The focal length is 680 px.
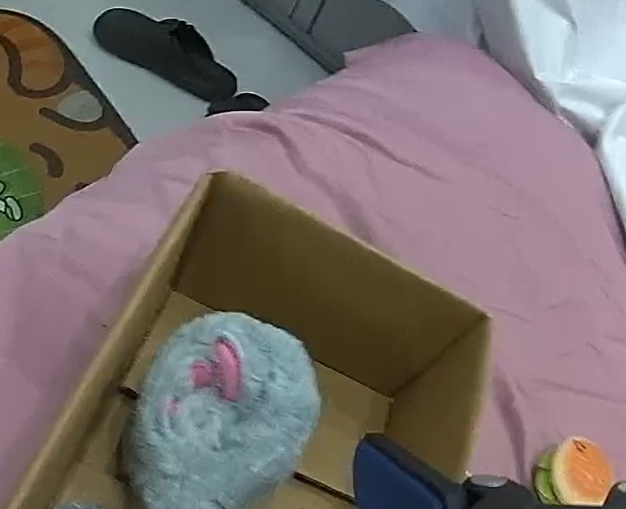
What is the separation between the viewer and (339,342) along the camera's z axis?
0.359m

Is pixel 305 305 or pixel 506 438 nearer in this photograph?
pixel 305 305

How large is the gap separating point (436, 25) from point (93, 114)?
57.1 cm

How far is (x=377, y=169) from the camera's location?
50.4 centimetres

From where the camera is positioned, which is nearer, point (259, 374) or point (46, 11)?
point (259, 374)

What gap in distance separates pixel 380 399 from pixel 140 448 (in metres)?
0.158

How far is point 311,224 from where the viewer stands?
12.29 inches

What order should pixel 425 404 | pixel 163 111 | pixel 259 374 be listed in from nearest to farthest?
pixel 259 374 < pixel 425 404 < pixel 163 111

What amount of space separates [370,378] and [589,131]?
1.461ft

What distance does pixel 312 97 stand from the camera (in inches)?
20.88

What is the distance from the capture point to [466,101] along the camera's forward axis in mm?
615

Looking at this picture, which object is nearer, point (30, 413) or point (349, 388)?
point (30, 413)

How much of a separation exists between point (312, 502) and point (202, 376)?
10.2 cm

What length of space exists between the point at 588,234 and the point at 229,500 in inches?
17.05

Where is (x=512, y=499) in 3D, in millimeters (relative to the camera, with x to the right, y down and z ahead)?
(31, 36, 94)

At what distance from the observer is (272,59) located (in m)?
1.357

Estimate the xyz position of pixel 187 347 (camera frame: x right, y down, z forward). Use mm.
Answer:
(-51, 38, 272)

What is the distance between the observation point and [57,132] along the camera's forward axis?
100.2cm

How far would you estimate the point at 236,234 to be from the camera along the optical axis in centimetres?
32.7

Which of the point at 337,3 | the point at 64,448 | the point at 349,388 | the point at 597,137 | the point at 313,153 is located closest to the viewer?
the point at 64,448

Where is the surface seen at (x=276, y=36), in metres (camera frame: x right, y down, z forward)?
(-0.067, -0.468, 1.417)

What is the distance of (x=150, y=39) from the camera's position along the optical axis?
3.773 feet

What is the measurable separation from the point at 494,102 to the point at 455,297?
374mm
